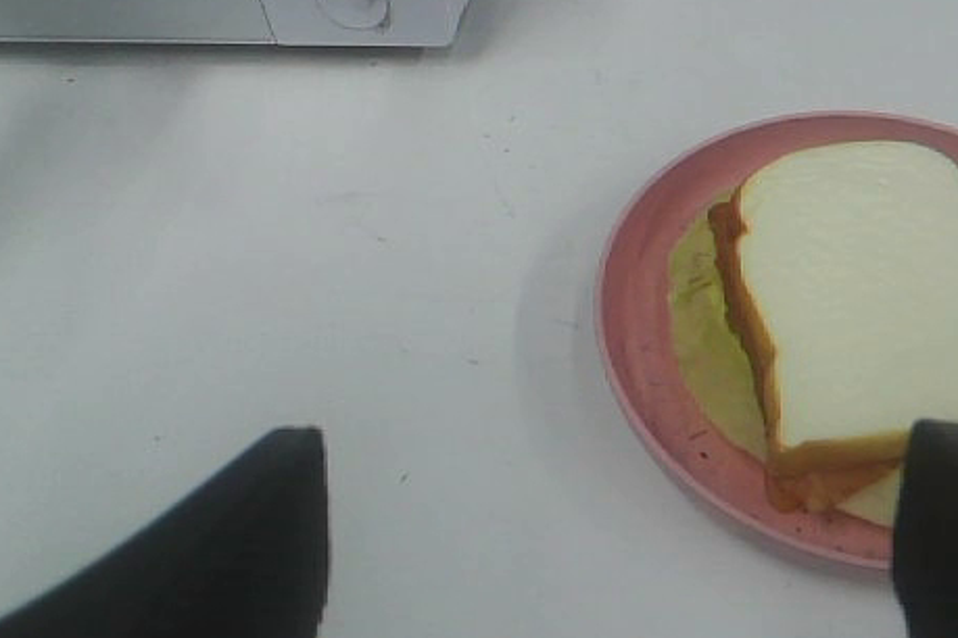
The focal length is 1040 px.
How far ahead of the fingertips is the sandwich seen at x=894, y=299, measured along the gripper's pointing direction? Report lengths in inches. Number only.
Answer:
9.3
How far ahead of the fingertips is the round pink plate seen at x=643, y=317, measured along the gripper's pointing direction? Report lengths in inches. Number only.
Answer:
11.0
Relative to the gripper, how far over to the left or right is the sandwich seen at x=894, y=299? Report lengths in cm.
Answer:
10.7 to the right
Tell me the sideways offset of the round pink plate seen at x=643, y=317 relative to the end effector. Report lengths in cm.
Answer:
1.9 to the right
